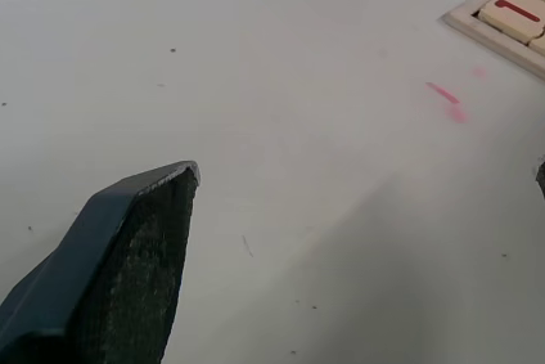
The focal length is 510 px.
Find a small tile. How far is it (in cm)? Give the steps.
Position in the image: (517, 13)
Edges: (492, 1), (544, 27)
Span in the image = sqrt((544 - 492)^2 + (27 - 1)^2) = 58 px
Real span ≈ 2.7 cm
Distance = focal length * real span / span in the image = 510 * 2.7 / 58 = 23.7 cm
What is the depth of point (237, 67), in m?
0.187
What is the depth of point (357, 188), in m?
0.155
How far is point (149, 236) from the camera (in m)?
0.076
